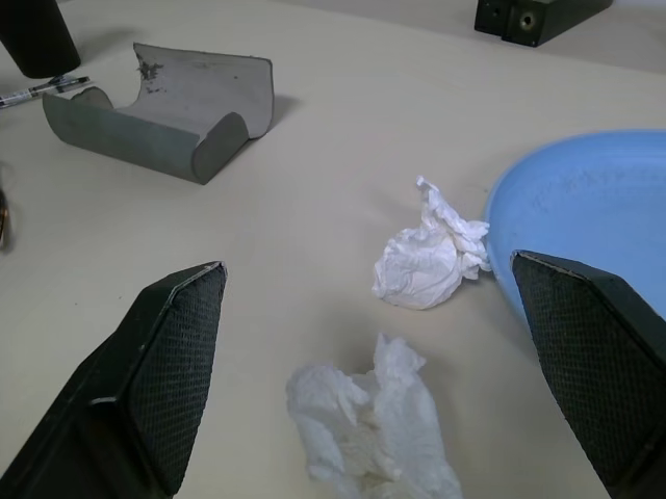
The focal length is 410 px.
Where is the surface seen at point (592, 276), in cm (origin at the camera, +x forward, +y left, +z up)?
(7.5, -4.9, -0.5)

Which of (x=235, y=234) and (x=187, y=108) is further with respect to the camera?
(x=187, y=108)

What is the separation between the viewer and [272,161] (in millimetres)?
281

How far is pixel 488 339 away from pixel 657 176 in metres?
0.15

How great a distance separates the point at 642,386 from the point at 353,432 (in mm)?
85

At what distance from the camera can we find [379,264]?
0.622 feet

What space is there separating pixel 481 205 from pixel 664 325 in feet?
0.59

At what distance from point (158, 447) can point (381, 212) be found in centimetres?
18.9

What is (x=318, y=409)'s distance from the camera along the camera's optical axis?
121 millimetres

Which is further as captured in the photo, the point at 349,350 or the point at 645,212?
the point at 645,212

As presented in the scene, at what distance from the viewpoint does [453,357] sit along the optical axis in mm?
168

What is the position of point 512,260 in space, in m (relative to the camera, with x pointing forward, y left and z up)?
(0.103, -0.047, -0.003)

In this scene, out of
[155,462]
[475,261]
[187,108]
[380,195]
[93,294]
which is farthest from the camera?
[187,108]

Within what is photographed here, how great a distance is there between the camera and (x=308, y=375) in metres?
0.12

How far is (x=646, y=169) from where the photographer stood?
22.6 centimetres

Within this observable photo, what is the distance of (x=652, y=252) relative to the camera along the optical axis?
0.625ft

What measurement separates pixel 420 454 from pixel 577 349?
0.07m

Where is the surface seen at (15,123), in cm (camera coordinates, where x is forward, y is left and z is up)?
(35.6, 27.4, 10.9)

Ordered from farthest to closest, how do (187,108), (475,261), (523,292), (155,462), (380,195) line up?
(187,108)
(380,195)
(475,261)
(523,292)
(155,462)

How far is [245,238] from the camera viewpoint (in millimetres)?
228

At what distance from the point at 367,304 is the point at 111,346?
5.48 inches

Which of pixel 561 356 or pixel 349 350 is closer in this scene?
pixel 561 356

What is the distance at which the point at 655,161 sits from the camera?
0.23m
